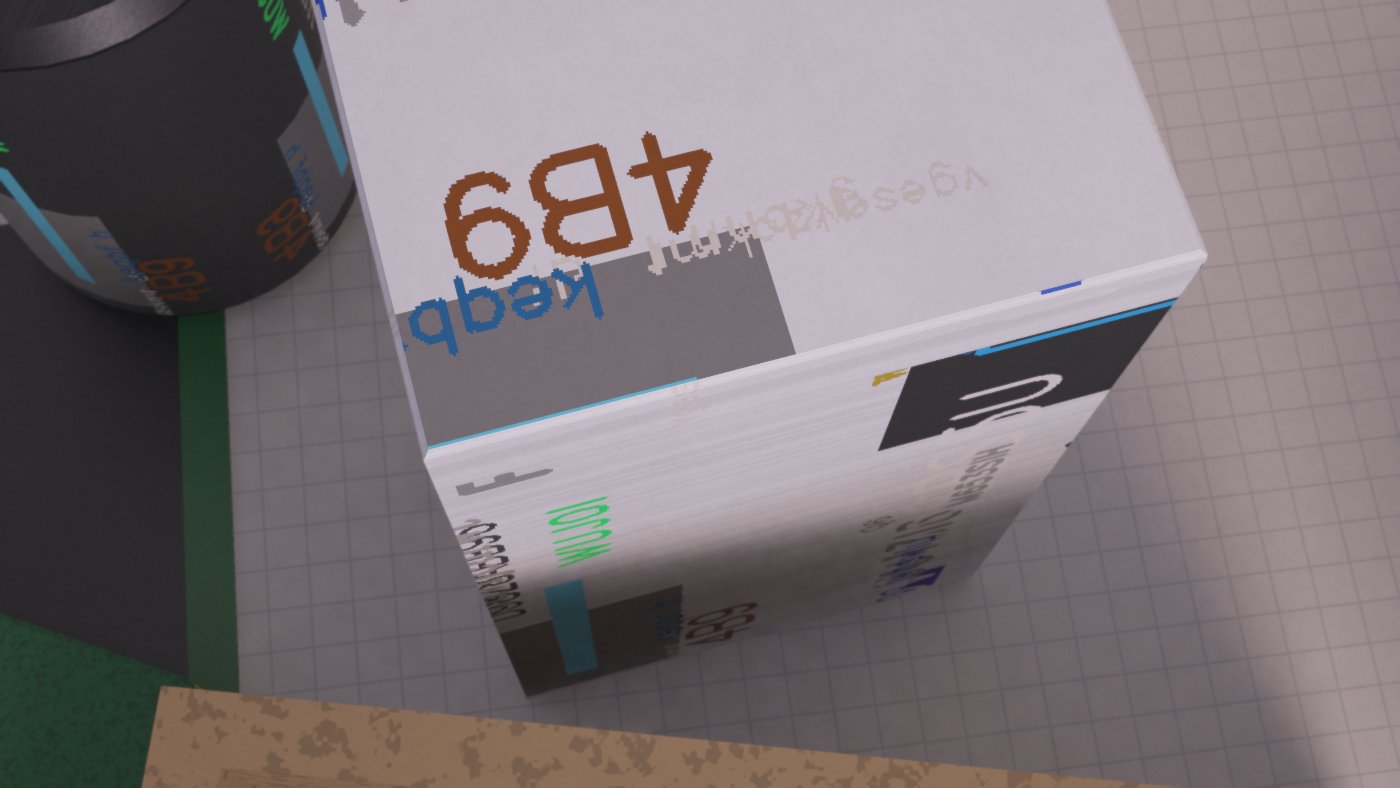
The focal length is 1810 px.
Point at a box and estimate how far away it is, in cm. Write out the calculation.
Position in the image: (747, 291)
Endpoints: (398, 354), (1172, 166)
Size in the image = √((1172 − 398)² + (354 − 166)²) = 797 px
True size ≈ 8.9 cm
Distance = focal length × true size / size in the image = 1810 × 8.9 / 797 = 20.2 cm
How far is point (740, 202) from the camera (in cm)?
20.3
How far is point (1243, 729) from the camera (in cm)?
34.7
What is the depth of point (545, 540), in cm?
23.8
